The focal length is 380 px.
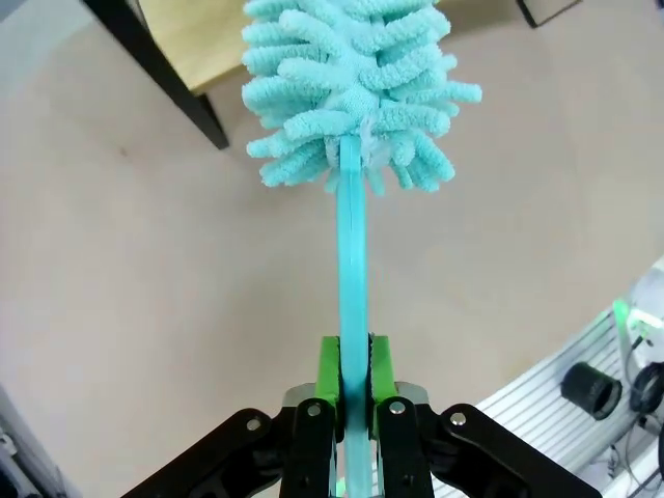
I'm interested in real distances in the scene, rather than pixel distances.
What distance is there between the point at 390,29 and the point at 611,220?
462 mm

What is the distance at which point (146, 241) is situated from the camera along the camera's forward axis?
13.31 inches

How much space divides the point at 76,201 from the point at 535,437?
82.9 cm

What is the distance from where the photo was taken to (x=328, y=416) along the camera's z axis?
0.100m

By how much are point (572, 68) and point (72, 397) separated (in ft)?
2.425

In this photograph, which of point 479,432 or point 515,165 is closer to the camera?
point 479,432

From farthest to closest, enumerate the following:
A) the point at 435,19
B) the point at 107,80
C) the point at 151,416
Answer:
the point at 151,416, the point at 107,80, the point at 435,19

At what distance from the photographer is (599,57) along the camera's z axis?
37.9 cm

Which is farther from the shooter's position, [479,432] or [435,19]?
[435,19]

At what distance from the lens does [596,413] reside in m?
0.513

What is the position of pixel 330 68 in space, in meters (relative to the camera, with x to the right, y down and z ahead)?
(-0.001, -0.060, 0.113)

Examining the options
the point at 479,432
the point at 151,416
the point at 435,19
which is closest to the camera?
the point at 479,432

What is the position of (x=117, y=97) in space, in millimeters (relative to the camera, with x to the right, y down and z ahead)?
(-218, -160, 315)

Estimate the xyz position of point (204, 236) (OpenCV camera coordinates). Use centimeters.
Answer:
(-12.2, -1.8, 34.6)

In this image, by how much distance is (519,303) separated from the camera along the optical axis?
15.72 inches

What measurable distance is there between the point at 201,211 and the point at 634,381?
919mm

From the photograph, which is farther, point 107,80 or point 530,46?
point 530,46

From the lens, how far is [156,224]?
338mm

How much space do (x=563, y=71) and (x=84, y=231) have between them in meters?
0.588

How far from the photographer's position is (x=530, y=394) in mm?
585

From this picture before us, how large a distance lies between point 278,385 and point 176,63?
1.025 ft

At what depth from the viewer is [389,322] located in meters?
0.380

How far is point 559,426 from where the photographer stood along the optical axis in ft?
1.999
